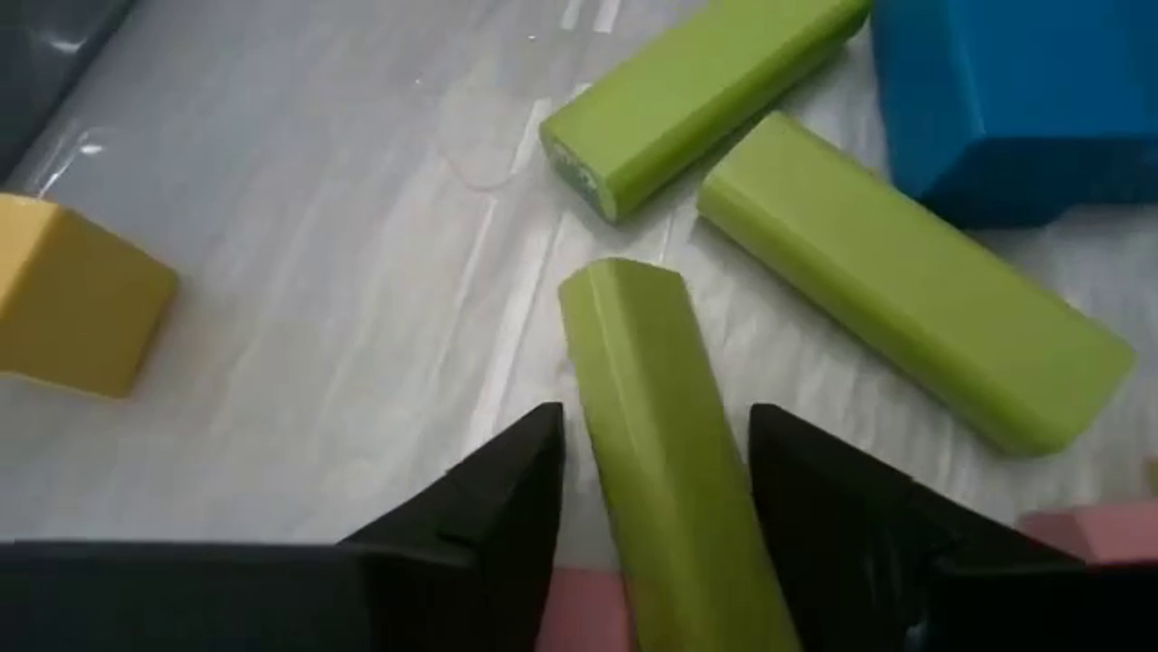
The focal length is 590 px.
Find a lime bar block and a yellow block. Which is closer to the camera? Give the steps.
Lime bar block: at (710, 607), depth ≈ 8.2 cm
Yellow block: at (85, 288), depth ≈ 10.6 cm
Depths: 8.2 < 10.6
Answer: lime bar block
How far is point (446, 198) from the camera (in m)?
0.128
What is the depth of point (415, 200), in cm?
12.9
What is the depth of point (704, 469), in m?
0.092
